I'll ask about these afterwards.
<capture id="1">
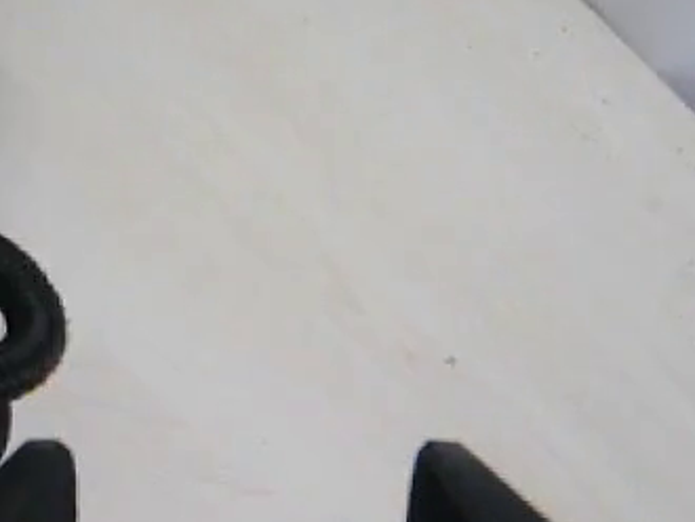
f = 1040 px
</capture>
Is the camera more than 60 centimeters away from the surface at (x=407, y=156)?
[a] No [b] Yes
[a] No
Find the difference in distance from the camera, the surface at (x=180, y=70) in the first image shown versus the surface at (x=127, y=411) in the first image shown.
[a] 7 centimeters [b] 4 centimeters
[b] 4 centimeters
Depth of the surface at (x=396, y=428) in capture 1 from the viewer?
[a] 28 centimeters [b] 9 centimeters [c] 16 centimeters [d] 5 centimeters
[a] 28 centimeters
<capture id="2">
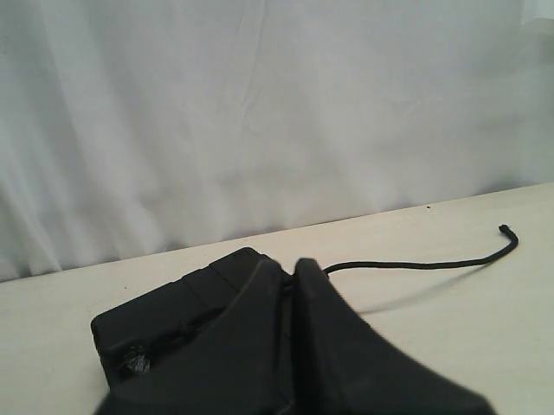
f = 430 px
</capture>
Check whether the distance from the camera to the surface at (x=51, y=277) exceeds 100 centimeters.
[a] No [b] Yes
[a] No
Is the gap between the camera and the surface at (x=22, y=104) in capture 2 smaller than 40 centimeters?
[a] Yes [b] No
[b] No
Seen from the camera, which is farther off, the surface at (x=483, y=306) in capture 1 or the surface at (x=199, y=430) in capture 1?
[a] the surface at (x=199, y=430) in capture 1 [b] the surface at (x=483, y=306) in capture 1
[b] the surface at (x=483, y=306) in capture 1
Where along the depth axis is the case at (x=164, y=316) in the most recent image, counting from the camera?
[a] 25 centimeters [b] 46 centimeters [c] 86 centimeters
[b] 46 centimeters
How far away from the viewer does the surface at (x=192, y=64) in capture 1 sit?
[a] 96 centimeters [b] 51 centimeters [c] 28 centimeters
[c] 28 centimeters
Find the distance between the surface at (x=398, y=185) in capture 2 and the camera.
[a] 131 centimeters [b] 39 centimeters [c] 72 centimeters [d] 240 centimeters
[c] 72 centimeters
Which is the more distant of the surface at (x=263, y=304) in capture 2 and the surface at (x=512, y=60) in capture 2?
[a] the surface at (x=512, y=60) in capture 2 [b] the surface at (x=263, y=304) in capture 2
[a] the surface at (x=512, y=60) in capture 2
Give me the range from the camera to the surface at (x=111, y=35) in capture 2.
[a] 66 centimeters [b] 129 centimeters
[a] 66 centimeters
